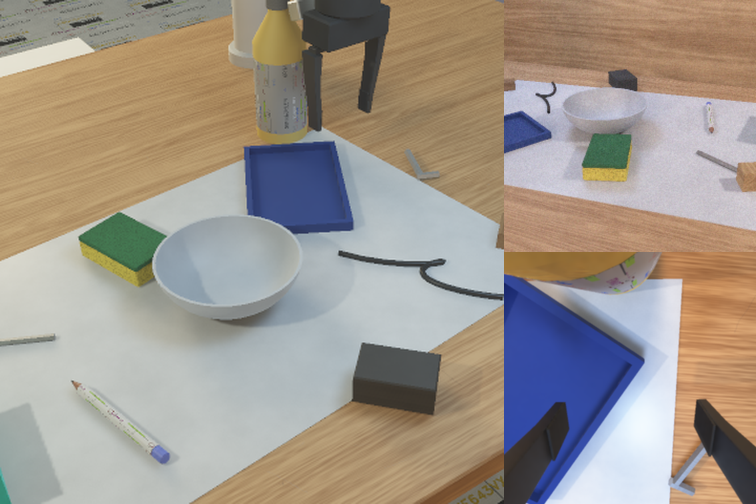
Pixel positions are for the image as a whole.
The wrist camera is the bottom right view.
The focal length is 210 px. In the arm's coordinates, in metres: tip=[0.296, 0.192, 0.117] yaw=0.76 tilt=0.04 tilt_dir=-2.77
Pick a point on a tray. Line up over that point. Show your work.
Tray: pixel (536, 375)
Spot straight below the gripper: (633, 381)
Gap right in the image: about -0.079 m
Gap up in the image: about 0.006 m
Image right, in the arm's axes = (cos(yaw), sin(yaw)) = (cos(0.76), sin(0.76)) = (0.725, 0.689)
Image up, in the arm's axes = (-sin(yaw), cos(yaw)) = (-0.689, 0.725)
Move = gap right * image right + gap up * image up = -0.079 * (0.725, 0.689) + 0.006 * (-0.689, 0.725) = (-0.061, -0.050) m
Goal = tip + move = (0.296, 0.192) + (-0.061, -0.050) = (0.235, 0.142) m
Distance to move = sqrt((-0.061)^2 + (-0.050)^2) = 0.079 m
Lined up to begin with (within 0.02 m)? 0.079 >= 0.02, so no
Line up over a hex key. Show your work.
Hex key: pixel (685, 470)
Spot straight below the gripper: (633, 381)
Gap right in the image: about 0.048 m
Gap up in the image: about -0.086 m
Image right, in the arm's axes = (cos(yaw), sin(yaw)) = (cos(0.76), sin(0.76)) = (0.725, 0.689)
Image up, in the arm's axes = (-sin(yaw), cos(yaw)) = (-0.689, 0.725)
Move = gap right * image right + gap up * image up = 0.048 * (0.725, 0.689) + (-0.086) * (-0.689, 0.725) = (0.094, -0.029) m
Goal = tip + move = (0.296, 0.192) + (0.094, -0.029) = (0.390, 0.163) m
Distance to move = sqrt(0.094^2 + (-0.029)^2) = 0.098 m
Lined up to begin with (within 0.02 m)? 0.098 >= 0.02, so no
